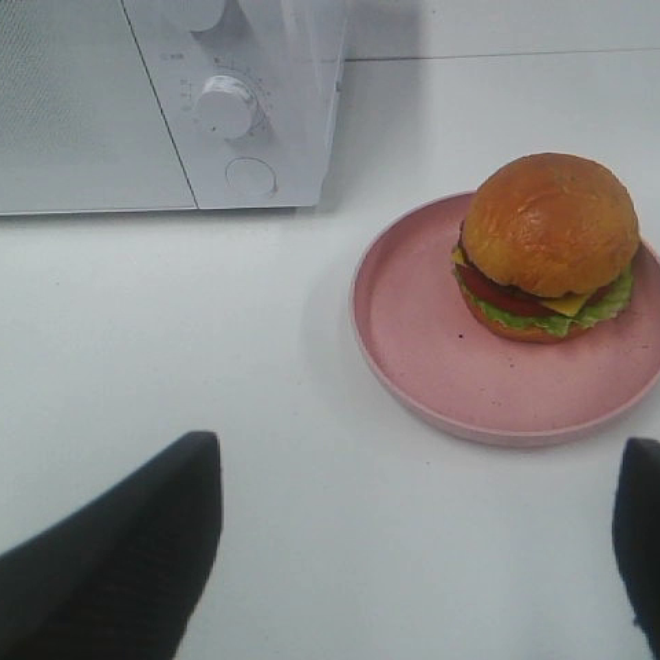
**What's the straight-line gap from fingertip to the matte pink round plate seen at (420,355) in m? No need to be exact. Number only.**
0.32

